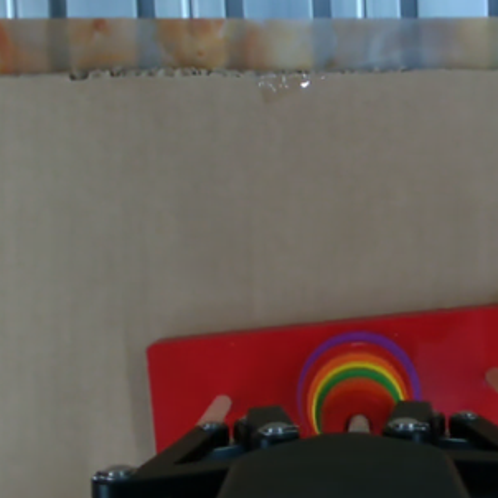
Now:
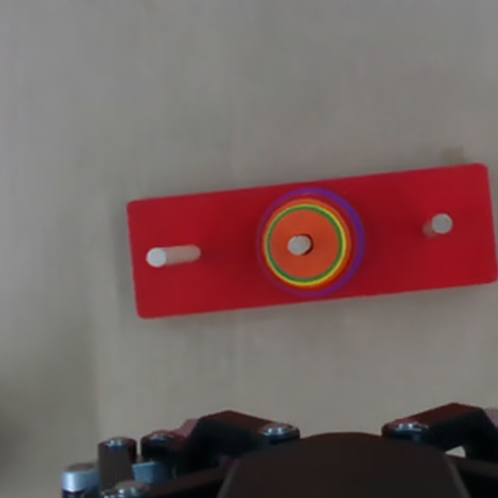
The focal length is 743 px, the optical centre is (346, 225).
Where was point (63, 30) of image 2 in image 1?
[58, 149]
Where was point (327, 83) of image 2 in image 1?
[361, 215]
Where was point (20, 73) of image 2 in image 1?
[7, 198]
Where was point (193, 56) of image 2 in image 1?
[209, 183]
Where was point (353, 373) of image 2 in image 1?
out of view
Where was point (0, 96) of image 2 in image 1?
out of view
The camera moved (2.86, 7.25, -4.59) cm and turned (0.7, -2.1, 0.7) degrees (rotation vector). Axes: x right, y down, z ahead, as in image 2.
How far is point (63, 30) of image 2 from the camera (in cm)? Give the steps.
Same point in image 1: (58, 149)
Lens distortion: small
Without the rotation = (58, 149) rotated by (-0.7, 2.1, -0.7) degrees = (88, 162)
Shift in y = 162 - 30 = 132 px
Pixels from centre = 162 - 225 = -63 px
Depth = (focal length * move down - pixels from centre * move ahead) / shift = (743 * 7.25 - (-63) * (-4.59)) / 132 = (5386.75 - 289.17) / 132 = 5097.58 / 132 = 38.6 cm
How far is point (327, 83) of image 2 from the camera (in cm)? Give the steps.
Same point in image 1: (361, 215)
Lens distortion: small
Without the rotation = (361, 215) rotated by (-0.7, 2.1, -0.7) degrees = (388, 224)
Shift in y = 224 - 83 = 141 px
Pixels from centre = 224 - 225 = -1 px
Depth = (focal length * move down - pixels from centre * move ahead) / shift = (743 * 7.25 - (-1) * (-4.59)) / 141 = (5386.75 - 4.59) / 141 = 5382.16 / 141 = 38.2 cm
